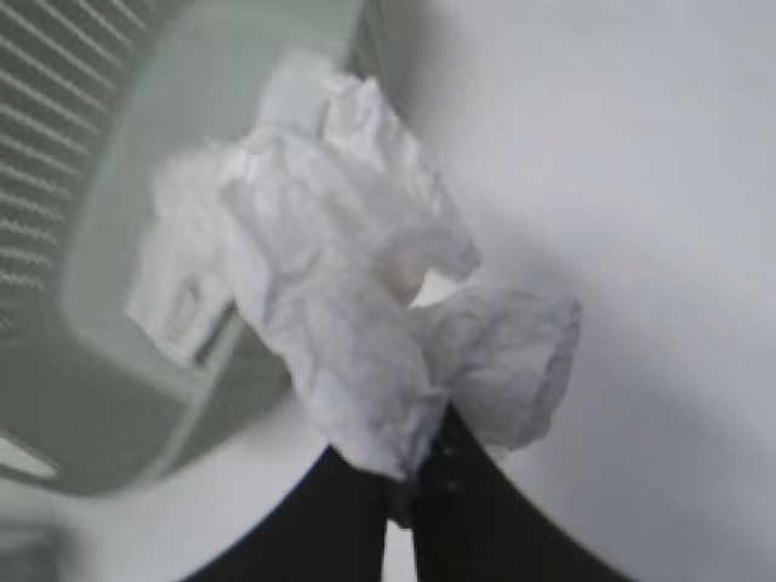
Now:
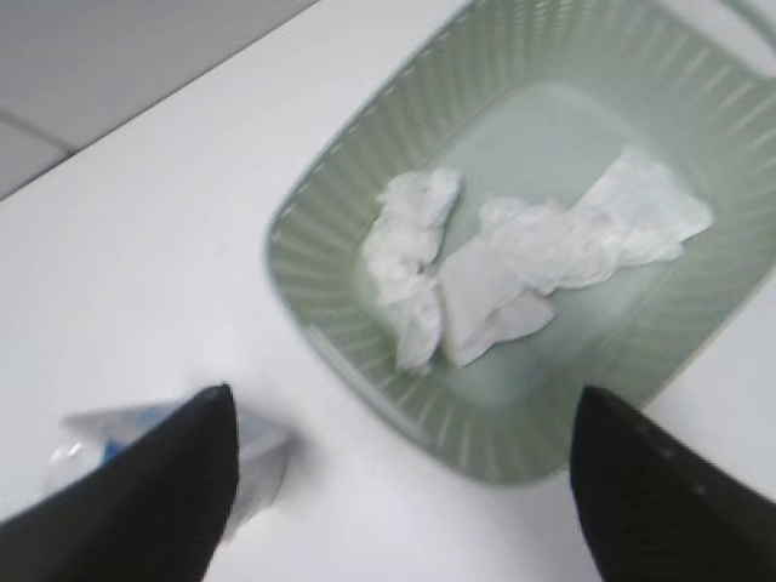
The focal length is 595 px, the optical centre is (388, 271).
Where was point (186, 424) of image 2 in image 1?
on the gripper
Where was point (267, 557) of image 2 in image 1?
out of view
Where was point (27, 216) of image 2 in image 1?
out of view
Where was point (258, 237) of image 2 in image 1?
out of view
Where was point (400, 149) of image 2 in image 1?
[17, 149]
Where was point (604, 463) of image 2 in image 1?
on the gripper
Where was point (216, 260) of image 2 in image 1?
out of view
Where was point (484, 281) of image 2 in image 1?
[176, 260]
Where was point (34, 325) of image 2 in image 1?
out of view
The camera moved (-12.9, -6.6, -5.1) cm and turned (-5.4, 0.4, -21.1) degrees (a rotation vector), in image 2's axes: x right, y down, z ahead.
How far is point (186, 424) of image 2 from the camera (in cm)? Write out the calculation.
In image 1: it moves with the camera, so can't triangulate
Depth ≈ 10.0 cm
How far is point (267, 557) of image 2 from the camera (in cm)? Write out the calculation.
In image 1: out of view, so can't triangulate
Depth ≈ 30.8 cm
